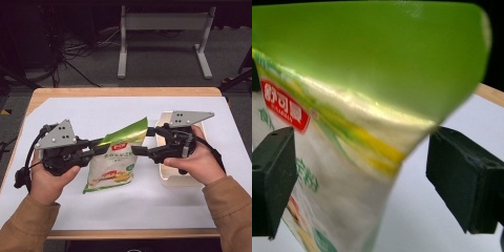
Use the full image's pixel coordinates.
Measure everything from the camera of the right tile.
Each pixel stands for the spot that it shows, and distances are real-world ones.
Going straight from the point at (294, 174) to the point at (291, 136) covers 1.9 cm.
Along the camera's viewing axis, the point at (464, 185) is 8.3 cm out.
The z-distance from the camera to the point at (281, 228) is 28.1 cm.
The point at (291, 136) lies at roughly 8.8 cm from the camera.
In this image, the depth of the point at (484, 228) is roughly 8.3 cm.
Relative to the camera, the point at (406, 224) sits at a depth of 28.4 cm.
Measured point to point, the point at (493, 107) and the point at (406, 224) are 30.5 cm apart.
